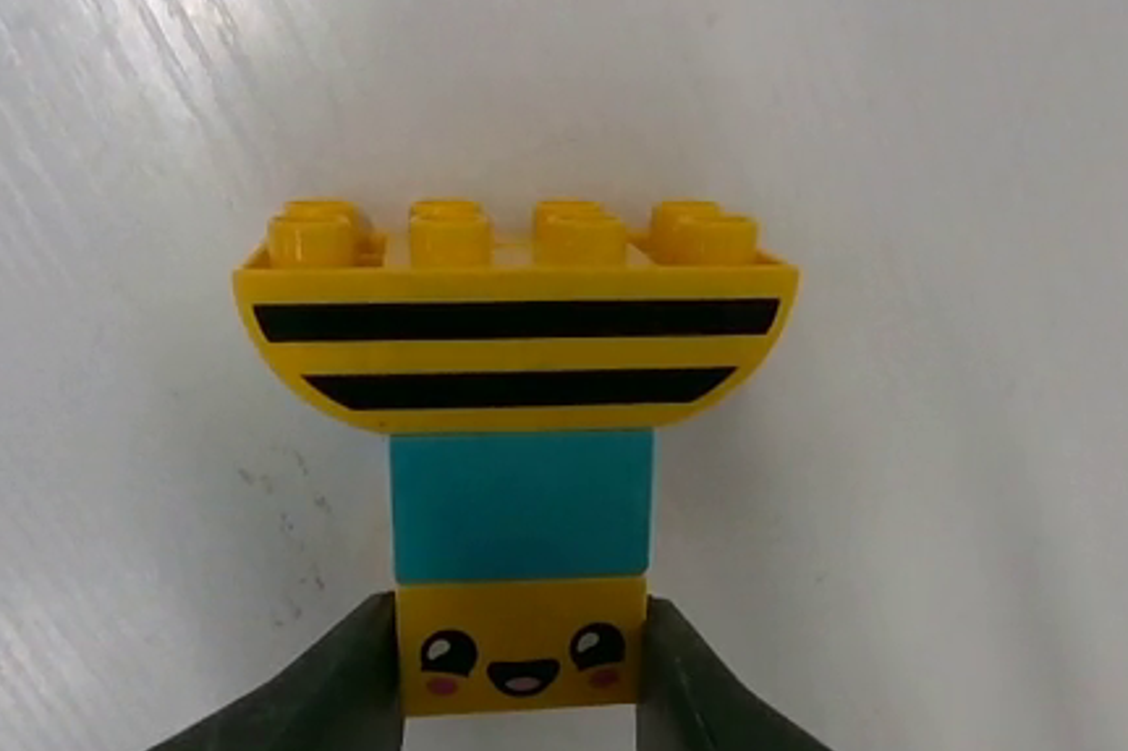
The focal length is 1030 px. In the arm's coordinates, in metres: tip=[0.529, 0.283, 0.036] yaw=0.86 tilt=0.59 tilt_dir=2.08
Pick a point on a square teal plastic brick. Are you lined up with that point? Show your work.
Square teal plastic brick: at (488, 506)
Where the gripper would land: (518, 618)
Error right in the image ≈ -0.007 m
Error up in the image ≈ 0.023 m
Image right, in the arm's axes = (cos(yaw), sin(yaw)) = (cos(0.86), sin(0.86)) = (0.652, 0.758)
Image up, in the arm's axes = (-sin(yaw), cos(yaw)) = (-0.758, 0.652)
Move = error right × image right + error up × image up = -0.007 × (0.652, 0.758) + 0.023 × (-0.758, 0.652) = (-0.022, 0.010) m
New position = tip + move = (0.529, 0.283) + (-0.022, 0.010) = (0.507, 0.293) m
Length of the move = √((-0.022)² + 0.010²) = 0.024 m
Lined up (within 0.02 m)? 0.024 ≥ 0.02, so no
